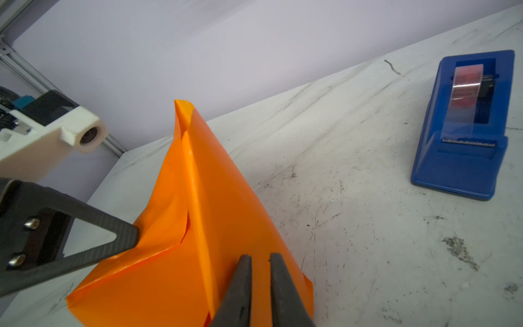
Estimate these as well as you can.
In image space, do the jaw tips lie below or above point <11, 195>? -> below
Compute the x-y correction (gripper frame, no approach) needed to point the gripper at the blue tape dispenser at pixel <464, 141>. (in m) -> right 0.179 meters, up 0.028 meters
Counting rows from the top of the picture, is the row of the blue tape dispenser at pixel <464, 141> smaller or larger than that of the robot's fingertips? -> smaller
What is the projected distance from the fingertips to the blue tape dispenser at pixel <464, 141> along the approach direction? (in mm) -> roughly 84 millimeters
